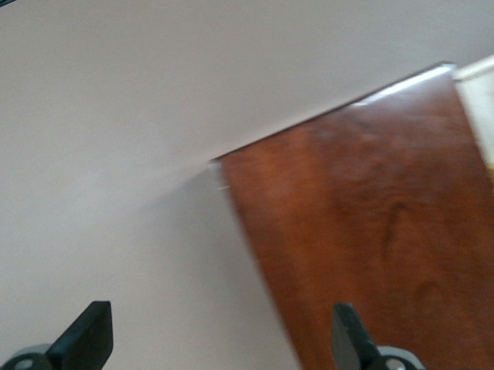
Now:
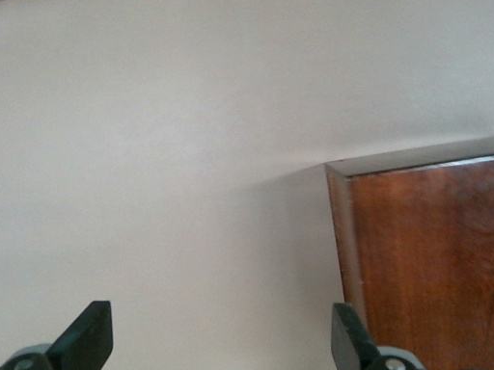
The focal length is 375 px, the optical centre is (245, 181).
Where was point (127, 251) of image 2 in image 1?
[50, 297]
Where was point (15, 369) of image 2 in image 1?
on the gripper
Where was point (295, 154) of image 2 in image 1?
[193, 157]
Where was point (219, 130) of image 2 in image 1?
[113, 151]
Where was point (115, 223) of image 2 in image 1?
[30, 271]
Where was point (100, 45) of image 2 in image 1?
out of view
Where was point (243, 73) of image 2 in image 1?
[123, 90]
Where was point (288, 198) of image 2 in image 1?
[197, 202]
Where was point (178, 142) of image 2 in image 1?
[75, 173]
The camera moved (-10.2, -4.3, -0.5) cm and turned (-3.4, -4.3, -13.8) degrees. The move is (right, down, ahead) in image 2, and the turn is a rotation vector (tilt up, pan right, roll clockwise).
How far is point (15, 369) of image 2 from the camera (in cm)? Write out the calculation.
Match in image 1: it moves with the camera, so can't triangulate
Depth by eye ≈ 10.2 cm
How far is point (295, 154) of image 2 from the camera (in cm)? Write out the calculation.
Match in image 1: (193, 157)
Lens distortion: small
With the camera's turn undone = (193, 157) rotated by (3.4, 4.3, 13.8) degrees = (231, 127)
Disparity in x = 231 − 295 = -64 px
Pixels from centre = 231 − 245 = -14 px
Depth = (focal length × move right − pixels from centre × move ahead) / disparity = (375 × (-10.2) − (-14) × (-0.5)) / (-64) = (-3825 − 7) / (-64) = -3832 / (-64) = 59.9 cm
